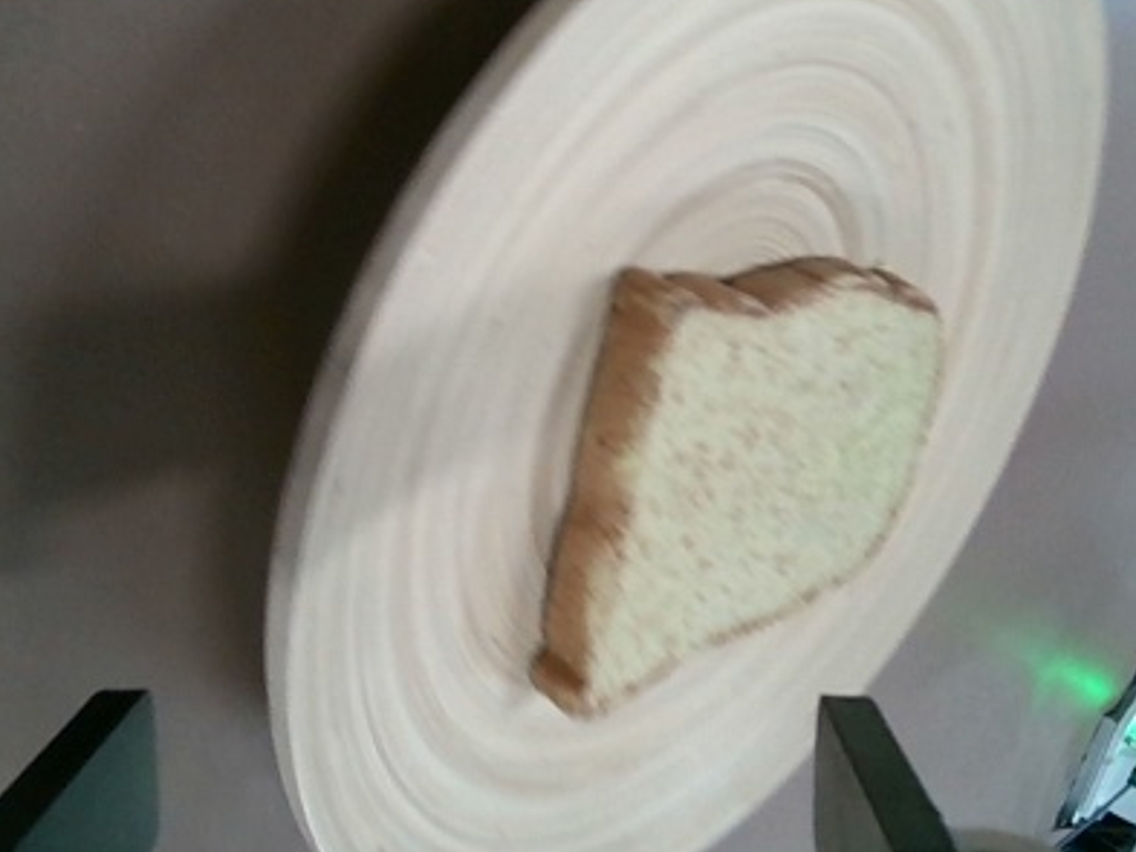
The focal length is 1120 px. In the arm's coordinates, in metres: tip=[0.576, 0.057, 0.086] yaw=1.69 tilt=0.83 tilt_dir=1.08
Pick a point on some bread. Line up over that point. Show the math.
Bread: at (761, 400)
Going straight down, the gripper lands at: (295, 579)
Error right in the image ≈ 0.136 m
Error up in the image ≈ -0.024 m, after correcting for the viewing angle (in raw pixels, the point is above the landing spot)
Image right, in the arm's axes = (cos(yaw), sin(yaw)) = (cos(1.69), sin(1.69)) = (-0.119, 0.993)
Image up, in the arm's axes = (-sin(yaw), cos(yaw)) = (-0.993, -0.119)
Move = error right · image right + error up · image up = 0.136 · (-0.119, 0.993) + (-0.024) · (-0.993, -0.119) = (0.008, 0.138) m
New position = tip + move = (0.576, 0.057) + (0.008, 0.138) = (0.584, 0.195) m
Length of the move = √(0.008² + 0.138²) = 0.138 m
Lined up already (within 0.02 m)? 0.138 ≥ 0.02, so no
